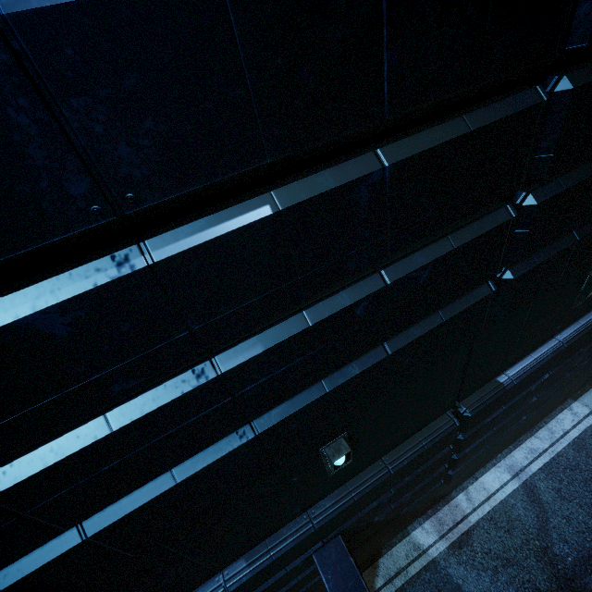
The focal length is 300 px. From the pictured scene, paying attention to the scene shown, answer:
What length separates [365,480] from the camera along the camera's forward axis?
493 centimetres

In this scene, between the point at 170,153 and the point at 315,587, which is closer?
the point at 170,153

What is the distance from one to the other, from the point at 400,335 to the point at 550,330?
4.73m

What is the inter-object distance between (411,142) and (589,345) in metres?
8.28

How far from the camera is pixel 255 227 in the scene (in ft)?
5.49

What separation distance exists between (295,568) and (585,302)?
742 centimetres

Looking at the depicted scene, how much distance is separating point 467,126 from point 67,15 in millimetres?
2230

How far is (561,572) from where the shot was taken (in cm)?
764

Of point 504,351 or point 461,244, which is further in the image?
point 504,351

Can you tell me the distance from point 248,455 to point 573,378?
9.89 m

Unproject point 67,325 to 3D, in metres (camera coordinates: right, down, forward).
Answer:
(-1.14, 0.15, 1.47)

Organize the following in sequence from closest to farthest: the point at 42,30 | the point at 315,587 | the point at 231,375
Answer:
the point at 42,30, the point at 231,375, the point at 315,587

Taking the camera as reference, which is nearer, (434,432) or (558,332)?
(434,432)

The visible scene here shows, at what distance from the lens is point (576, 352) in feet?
22.6

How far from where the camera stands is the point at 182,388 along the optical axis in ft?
6.71

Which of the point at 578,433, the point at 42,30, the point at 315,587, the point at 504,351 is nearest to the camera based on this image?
the point at 42,30

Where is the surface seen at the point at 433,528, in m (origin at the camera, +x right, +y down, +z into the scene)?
(4.09, 6.93, 8.82)

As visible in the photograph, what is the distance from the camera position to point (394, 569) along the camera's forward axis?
27.3 ft

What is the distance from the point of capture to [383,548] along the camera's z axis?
28.6 ft

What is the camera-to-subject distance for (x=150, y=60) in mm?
1138

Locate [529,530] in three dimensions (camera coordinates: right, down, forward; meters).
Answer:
(6.59, 6.62, 8.35)

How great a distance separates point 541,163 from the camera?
8.77ft

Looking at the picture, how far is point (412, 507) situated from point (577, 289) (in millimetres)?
5797
